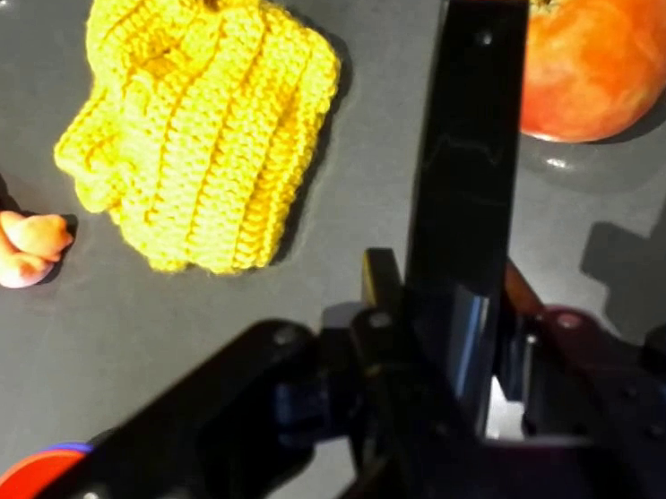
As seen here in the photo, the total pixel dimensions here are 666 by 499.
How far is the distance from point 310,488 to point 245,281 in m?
0.117

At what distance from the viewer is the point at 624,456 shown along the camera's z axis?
88 millimetres

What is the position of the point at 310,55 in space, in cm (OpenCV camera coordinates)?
(-1.2, -10.2, 34.4)

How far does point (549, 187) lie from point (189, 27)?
214mm

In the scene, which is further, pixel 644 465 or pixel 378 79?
pixel 378 79

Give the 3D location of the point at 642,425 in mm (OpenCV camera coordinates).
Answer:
(43, 24, 93)

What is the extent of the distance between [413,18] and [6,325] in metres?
0.347

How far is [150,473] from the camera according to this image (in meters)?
0.087

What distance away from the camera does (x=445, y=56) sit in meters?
0.140

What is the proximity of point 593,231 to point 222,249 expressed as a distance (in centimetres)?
18.3

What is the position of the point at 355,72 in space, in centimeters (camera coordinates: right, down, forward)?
(1.2, -9.6, 35.4)

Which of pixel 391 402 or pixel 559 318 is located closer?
pixel 391 402

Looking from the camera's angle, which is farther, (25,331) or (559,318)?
(25,331)

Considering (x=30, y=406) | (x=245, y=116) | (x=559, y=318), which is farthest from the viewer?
(x=30, y=406)

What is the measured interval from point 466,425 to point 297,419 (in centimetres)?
3.7

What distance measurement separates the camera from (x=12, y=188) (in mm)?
470

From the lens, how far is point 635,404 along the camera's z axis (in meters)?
0.097

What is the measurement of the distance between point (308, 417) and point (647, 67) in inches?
7.68

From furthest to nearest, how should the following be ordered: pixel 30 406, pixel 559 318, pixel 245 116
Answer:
pixel 30 406, pixel 245 116, pixel 559 318

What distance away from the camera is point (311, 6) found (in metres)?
0.369

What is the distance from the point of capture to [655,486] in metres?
0.080

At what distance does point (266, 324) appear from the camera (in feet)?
0.398

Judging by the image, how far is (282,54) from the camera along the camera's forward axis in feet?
1.127
